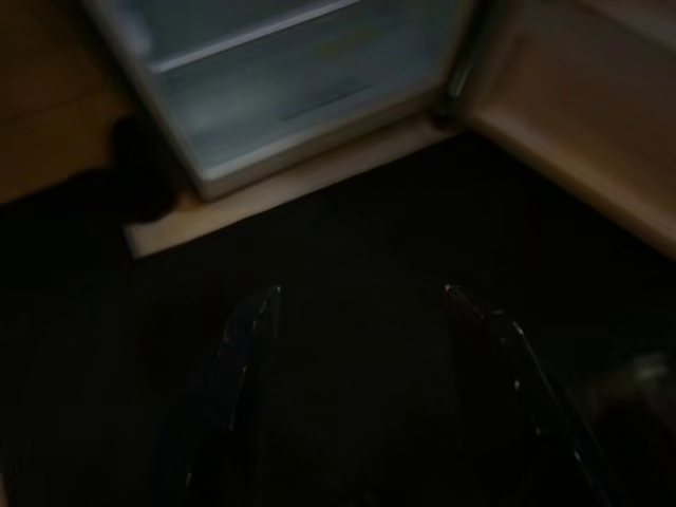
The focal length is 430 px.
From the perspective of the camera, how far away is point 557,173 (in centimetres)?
69.9

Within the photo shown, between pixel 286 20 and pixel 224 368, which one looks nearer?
pixel 224 368

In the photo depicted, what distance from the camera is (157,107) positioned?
481 millimetres

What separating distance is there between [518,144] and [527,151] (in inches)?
0.77

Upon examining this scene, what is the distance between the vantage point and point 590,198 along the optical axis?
0.696 metres

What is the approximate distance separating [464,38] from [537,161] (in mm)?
229

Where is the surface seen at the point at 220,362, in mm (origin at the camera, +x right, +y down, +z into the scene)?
(-21, 19, 74)

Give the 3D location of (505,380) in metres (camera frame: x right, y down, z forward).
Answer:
(0.028, 0.022, 0.075)

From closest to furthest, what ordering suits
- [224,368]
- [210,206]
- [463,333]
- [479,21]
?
[224,368]
[463,333]
[479,21]
[210,206]

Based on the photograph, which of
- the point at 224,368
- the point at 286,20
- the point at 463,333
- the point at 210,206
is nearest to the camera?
the point at 224,368

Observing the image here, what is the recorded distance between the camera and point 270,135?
2.193ft

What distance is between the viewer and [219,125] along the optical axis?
23.60 inches

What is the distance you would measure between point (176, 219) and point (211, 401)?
69.8 centimetres

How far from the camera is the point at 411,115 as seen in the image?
791mm

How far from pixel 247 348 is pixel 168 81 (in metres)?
0.479

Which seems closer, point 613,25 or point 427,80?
point 613,25

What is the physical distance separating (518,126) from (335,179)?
1.013 ft

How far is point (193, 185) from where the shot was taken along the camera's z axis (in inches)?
26.38

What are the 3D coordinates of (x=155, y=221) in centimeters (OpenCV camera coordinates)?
(-30.7, -5.1, 70.9)

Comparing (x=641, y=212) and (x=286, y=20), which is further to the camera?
(x=641, y=212)

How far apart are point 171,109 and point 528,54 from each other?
18.53 inches

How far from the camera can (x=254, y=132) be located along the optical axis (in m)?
0.651

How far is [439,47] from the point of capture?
66.4 centimetres
